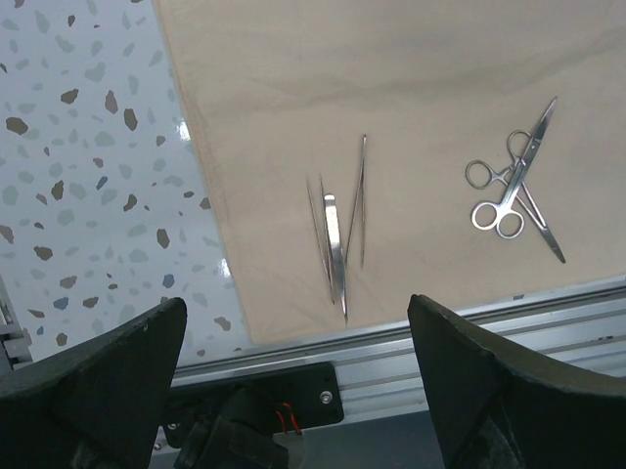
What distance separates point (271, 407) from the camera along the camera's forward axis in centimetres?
39.6

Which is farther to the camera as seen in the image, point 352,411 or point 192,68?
point 352,411

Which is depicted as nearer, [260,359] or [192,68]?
[192,68]

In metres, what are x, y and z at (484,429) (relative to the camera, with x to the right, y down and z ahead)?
(0.037, 0.043, 0.085)

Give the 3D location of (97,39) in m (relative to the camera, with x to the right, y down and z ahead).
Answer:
(-0.206, -0.184, 0.349)

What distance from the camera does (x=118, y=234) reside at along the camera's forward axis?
0.386 metres

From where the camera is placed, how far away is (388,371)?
41.1 centimetres

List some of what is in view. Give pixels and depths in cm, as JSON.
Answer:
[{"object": "tweezers", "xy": [337, 235], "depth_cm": 37.8}]

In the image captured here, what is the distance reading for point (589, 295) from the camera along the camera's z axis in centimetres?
38.9

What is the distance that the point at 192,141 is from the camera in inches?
14.37

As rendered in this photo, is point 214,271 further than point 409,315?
Yes

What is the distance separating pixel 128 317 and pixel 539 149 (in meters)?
0.449

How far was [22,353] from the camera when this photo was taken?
423 millimetres

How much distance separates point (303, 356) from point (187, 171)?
22.6 centimetres

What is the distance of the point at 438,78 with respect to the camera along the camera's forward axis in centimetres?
34.9

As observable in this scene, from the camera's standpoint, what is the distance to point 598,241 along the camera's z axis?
37.7 cm

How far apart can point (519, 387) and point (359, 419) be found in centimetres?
39.1

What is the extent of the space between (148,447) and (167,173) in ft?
1.007
